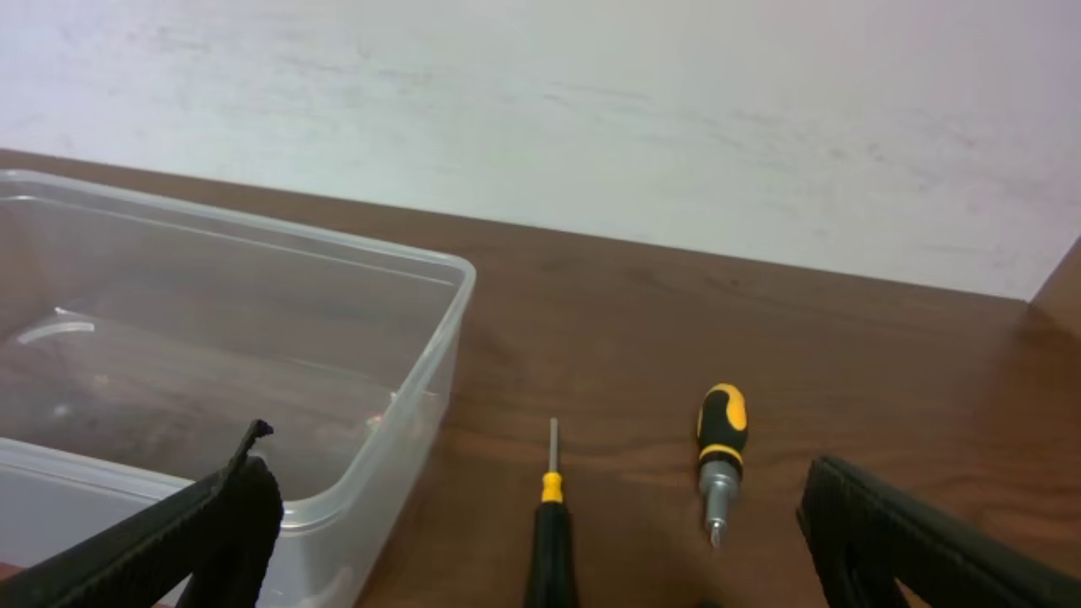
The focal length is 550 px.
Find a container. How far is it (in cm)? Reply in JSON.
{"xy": [200, 318], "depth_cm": 35.3}
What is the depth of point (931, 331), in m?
0.533
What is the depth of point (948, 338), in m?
0.523
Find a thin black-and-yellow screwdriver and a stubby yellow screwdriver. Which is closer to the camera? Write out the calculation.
Thin black-and-yellow screwdriver: pixel (546, 573), depth ≈ 25.6 cm
Stubby yellow screwdriver: pixel (722, 414), depth ≈ 34.4 cm
Depths: 25.6 < 34.4
Closer to the camera: thin black-and-yellow screwdriver
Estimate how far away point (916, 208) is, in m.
0.583
